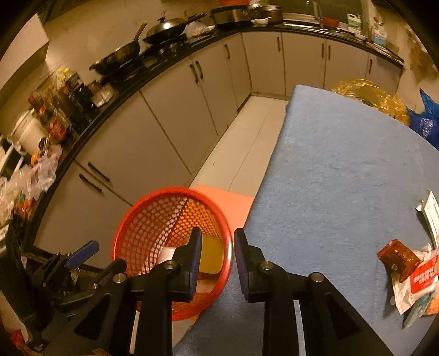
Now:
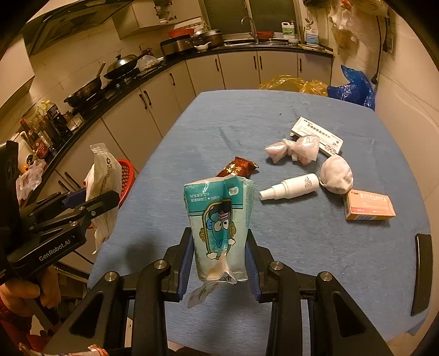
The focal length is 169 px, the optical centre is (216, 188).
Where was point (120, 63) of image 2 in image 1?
[163, 26]
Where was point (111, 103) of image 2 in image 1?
[154, 72]
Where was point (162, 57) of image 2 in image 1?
[213, 26]
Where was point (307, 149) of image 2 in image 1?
out of view
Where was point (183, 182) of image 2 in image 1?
hidden
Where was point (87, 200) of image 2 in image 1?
moved
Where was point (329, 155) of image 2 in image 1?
out of view
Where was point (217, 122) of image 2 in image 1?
[350, 159]
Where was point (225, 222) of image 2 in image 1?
out of view
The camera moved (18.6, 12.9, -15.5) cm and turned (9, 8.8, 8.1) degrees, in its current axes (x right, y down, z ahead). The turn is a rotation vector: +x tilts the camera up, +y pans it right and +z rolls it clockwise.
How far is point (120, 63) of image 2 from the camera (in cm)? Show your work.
Same point in image 1: (163, 26)
Lens distortion: too large to triangulate
Depth ~ 90.1 cm
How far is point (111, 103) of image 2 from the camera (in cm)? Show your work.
Same point in image 1: (154, 72)
Lens distortion: too large to triangulate
Depth ~ 75.7 cm
